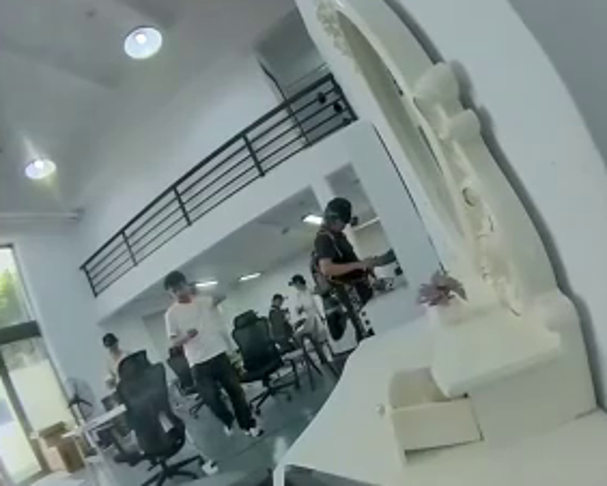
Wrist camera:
Find the drawer. Give the pixel, then the depth in metres. -> (433, 416), 0.33 metres
